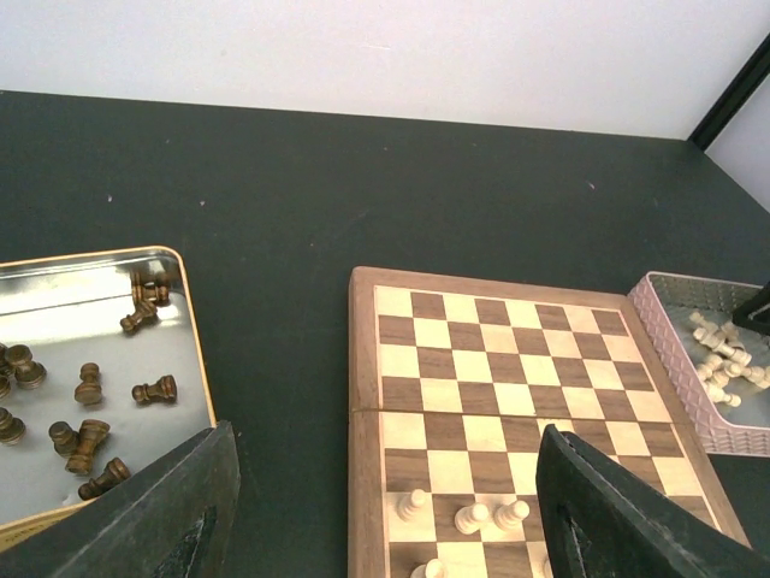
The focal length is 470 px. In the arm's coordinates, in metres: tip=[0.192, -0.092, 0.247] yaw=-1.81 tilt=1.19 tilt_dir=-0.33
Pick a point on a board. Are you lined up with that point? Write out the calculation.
Board: pixel (466, 366)
Spot straight below the gripper: below the picture
Offset right in the picture ≈ 0.111 m
Offset up in the picture ≈ 0.174 m
Picture right, in the arm's axes = (cos(yaw), sin(yaw)) = (cos(-1.81), sin(-1.81)) = (-0.237, -0.972)
Picture up, in the arm's axes = (-sin(yaw), cos(yaw)) = (0.972, -0.237)
Move = offset right × picture right + offset up × picture up = 0.111 × (-0.237, -0.972) + 0.174 × (0.972, -0.237) = (0.143, -0.149) m
Goal = tip + move = (0.192, -0.092) + (0.143, -0.149) = (0.335, -0.241) m
Length of the move = √(0.143² + (-0.149)²) = 0.207 m
Lined up (within 0.02 m)? 0.207 ≥ 0.02, so no
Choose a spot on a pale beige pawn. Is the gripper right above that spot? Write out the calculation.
Pale beige pawn: pixel (472, 517)
Spot straight below the gripper: below the picture
Offset right in the picture ≈ 0.095 m
Offset up in the picture ≈ 0.051 m
Picture right, in the arm's axes = (cos(yaw), sin(yaw)) = (cos(-1.81), sin(-1.81)) = (-0.237, -0.972)
Picture up, in the arm's axes = (-sin(yaw), cos(yaw)) = (0.972, -0.237)
Move = offset right × picture right + offset up × picture up = 0.095 × (-0.237, -0.972) + 0.051 × (0.972, -0.237) = (0.027, -0.104) m
Goal = tip + move = (0.192, -0.092) + (0.027, -0.104) = (0.219, -0.196) m
Length of the move = √(0.027² + (-0.104)²) = 0.107 m
Lined up (within 0.02 m)? 0.107 ≥ 0.02, so no
